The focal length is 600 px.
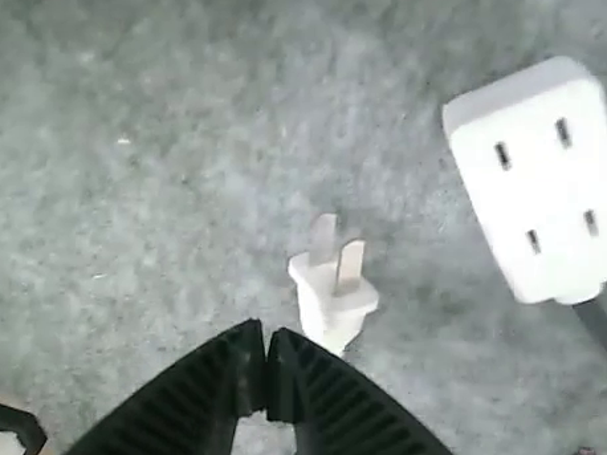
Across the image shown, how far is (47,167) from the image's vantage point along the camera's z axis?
156mm

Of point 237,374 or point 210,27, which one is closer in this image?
point 237,374

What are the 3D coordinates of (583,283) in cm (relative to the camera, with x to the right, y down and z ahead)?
(6.4, 1.3, 13.6)

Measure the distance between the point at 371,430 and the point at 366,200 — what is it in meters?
0.066

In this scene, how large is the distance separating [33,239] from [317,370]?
9.7 cm

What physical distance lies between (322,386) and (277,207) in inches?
2.22

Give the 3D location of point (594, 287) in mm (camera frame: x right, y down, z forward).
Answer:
(68, 14, 138)

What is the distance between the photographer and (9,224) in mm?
166

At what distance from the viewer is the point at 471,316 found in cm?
16.3

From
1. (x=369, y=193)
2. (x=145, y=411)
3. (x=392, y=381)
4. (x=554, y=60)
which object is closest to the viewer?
(x=145, y=411)

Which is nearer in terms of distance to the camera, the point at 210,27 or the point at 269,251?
the point at 210,27

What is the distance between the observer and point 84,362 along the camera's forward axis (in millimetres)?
189

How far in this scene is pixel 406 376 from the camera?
17.6cm

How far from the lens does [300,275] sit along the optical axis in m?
0.159

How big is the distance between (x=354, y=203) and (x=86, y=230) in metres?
0.073

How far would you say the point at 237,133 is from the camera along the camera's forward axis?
0.145 metres

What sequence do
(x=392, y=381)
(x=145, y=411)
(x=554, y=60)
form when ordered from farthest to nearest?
(x=392, y=381) > (x=554, y=60) > (x=145, y=411)

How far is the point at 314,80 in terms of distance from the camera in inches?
5.38

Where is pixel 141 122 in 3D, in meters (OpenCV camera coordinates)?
(-0.039, -0.025, 0.147)

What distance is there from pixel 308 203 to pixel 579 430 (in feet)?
0.361

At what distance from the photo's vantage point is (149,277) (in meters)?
0.170

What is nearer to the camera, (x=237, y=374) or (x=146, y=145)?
(x=237, y=374)
